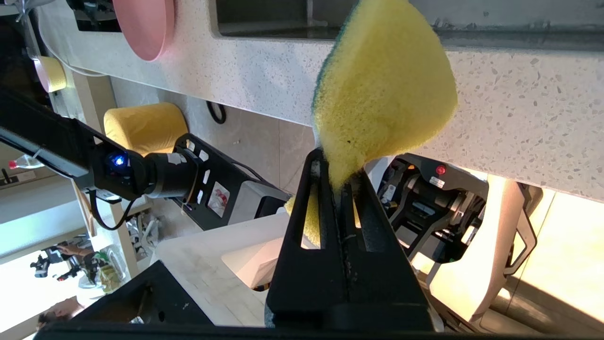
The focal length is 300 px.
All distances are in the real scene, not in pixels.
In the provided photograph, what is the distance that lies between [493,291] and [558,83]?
3.077 feet

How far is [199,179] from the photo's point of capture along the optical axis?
59.6cm

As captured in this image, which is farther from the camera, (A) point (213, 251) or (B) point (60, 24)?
(B) point (60, 24)

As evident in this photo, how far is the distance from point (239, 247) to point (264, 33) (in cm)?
34.2

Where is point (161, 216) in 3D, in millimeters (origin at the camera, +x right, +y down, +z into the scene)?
(-1716, 552, 3694)

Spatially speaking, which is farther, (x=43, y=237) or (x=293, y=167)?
(x=43, y=237)

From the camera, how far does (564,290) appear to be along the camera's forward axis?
1.009 meters

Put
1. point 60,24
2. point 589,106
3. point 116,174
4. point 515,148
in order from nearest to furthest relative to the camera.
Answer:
1. point 589,106
2. point 515,148
3. point 116,174
4. point 60,24

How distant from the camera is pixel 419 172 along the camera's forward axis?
3.391ft

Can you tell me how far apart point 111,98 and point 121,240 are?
8.416ft

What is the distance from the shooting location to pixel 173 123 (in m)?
2.292

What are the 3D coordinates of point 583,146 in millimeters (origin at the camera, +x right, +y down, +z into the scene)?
(201, -18, 214)

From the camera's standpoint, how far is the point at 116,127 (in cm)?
203.5

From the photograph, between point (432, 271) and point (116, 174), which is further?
point (432, 271)

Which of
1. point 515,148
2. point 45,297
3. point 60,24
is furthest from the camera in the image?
point 45,297

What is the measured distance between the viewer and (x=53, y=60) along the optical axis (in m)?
1.017

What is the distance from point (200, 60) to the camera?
1.615ft

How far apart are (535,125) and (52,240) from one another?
3813mm

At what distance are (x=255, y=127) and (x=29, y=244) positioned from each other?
104.74 inches

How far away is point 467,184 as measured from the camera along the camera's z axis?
0.928 m

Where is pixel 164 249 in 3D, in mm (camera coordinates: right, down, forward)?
(-131, 74, 286)

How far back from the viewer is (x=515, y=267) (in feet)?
2.904

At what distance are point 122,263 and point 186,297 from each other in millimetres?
1378
